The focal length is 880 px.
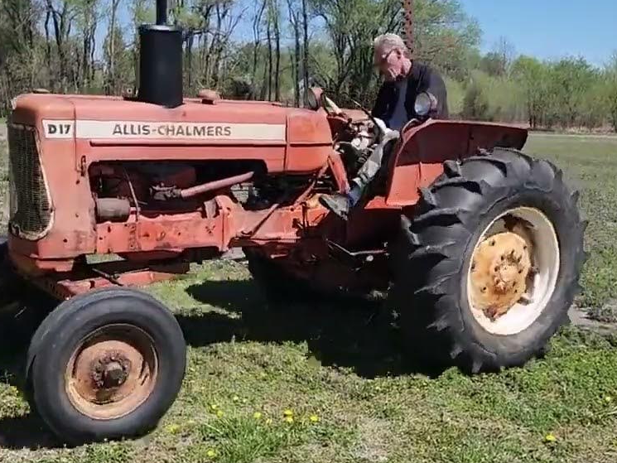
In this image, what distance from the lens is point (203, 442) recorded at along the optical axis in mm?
3701

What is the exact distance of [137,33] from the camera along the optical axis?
11.1 feet

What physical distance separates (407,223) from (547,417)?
118cm

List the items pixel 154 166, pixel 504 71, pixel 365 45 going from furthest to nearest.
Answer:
pixel 504 71 → pixel 365 45 → pixel 154 166

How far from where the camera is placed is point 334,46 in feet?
18.5

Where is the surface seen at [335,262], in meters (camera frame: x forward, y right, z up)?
(5.06, 0.15, -0.18)

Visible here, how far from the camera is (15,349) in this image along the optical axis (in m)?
4.81

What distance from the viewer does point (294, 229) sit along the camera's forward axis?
4.81m

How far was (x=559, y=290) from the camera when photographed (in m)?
5.02

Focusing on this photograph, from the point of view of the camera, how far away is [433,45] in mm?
6886

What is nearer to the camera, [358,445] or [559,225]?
[358,445]

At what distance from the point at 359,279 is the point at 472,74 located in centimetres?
584

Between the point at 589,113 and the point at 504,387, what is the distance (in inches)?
873

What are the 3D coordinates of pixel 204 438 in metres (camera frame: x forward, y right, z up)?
(3.74, -0.44, -0.88)

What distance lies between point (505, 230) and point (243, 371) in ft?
5.47

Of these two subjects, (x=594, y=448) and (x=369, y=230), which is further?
(x=369, y=230)

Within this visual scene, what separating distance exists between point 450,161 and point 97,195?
1.85 meters

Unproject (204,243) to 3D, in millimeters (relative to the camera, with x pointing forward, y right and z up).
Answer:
(4422, -522, -58)

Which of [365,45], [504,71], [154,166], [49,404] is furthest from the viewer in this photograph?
[504,71]

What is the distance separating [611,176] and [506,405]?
12633mm

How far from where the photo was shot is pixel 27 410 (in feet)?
13.1

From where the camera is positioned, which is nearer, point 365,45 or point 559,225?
point 559,225

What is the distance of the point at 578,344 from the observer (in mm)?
5169
